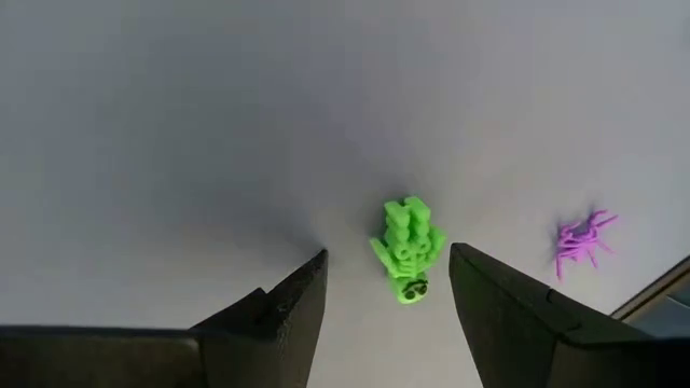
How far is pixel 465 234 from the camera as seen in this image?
0.125 meters

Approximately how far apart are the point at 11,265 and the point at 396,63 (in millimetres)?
102

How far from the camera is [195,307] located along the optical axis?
0.337ft

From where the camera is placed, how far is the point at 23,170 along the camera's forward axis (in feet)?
0.234

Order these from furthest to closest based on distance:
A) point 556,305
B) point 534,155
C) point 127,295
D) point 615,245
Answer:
point 615,245, point 534,155, point 127,295, point 556,305

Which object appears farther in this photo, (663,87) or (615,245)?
(615,245)

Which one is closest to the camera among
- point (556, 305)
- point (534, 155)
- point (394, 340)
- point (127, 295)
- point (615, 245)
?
point (556, 305)

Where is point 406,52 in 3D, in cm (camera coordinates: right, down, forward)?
(1.4, -3.6, 8.6)

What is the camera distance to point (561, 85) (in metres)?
0.106

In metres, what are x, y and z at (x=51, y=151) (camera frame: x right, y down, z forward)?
(-0.061, -0.010, 0.071)

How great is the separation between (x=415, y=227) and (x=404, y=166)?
0.059 ft

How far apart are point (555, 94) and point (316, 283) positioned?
0.092 meters

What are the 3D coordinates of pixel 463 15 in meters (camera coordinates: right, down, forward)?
(0.028, -0.045, 0.086)

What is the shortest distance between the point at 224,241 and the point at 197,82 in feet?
0.139

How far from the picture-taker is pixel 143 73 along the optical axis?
0.070 metres

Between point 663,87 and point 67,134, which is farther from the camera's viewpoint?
point 663,87

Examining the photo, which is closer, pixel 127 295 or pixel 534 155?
pixel 127 295

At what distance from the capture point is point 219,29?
0.070 metres

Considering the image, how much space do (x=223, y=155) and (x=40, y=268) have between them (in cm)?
5.1

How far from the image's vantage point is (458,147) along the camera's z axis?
105 mm

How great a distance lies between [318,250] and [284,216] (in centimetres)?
1.5

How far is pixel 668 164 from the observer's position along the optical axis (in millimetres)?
146

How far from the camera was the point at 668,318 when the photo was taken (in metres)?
0.204
